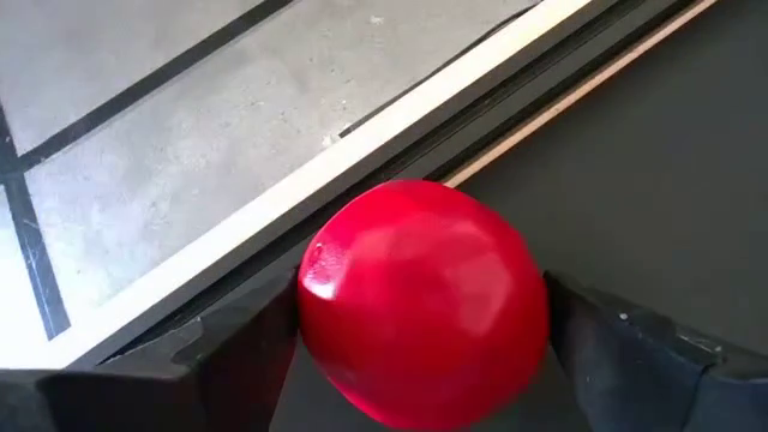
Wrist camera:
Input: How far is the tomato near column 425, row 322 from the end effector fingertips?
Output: 25 mm.
